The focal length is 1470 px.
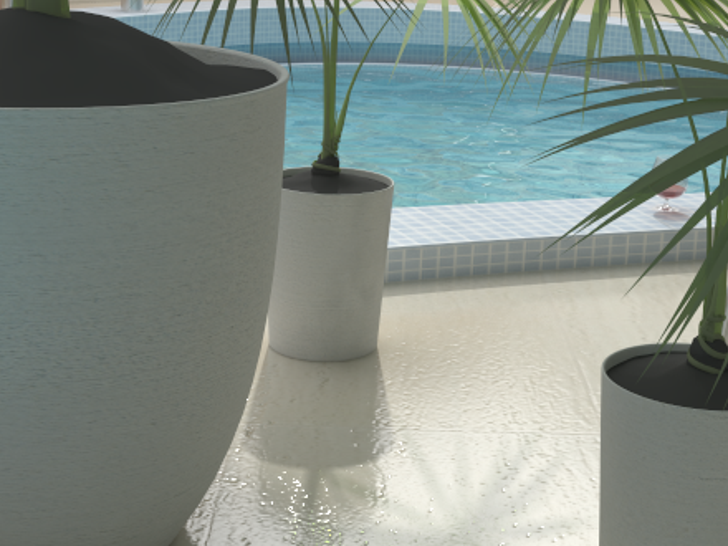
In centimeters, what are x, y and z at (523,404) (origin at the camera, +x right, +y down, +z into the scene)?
(28, 23, 260)

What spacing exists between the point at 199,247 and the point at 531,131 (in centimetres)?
501

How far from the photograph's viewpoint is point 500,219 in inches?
141

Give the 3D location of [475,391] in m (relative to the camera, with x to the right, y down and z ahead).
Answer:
(0.20, 0.21, 2.66)

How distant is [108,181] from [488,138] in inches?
192

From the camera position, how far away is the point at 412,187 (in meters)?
5.41

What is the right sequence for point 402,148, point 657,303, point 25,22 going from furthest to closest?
point 402,148
point 657,303
point 25,22

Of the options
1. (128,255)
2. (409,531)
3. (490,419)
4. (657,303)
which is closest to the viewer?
(128,255)

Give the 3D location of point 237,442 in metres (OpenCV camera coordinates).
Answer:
(-0.20, 0.27, 2.40)

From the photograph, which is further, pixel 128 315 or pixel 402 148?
pixel 402 148

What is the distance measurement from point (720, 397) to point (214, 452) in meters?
0.65

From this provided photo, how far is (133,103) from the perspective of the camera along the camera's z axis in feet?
5.66

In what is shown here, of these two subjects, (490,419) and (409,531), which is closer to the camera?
(409,531)

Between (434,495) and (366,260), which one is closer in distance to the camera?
(434,495)

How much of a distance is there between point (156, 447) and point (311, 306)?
3.12 ft

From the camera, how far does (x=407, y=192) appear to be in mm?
5326

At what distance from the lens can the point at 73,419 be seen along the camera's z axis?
173 centimetres

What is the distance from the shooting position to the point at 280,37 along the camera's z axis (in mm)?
8247

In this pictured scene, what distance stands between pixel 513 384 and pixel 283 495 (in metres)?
0.63

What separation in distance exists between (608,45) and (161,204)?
6809mm

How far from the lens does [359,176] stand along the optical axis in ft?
9.49

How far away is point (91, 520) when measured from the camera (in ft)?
5.98

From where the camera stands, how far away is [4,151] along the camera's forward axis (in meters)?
1.61
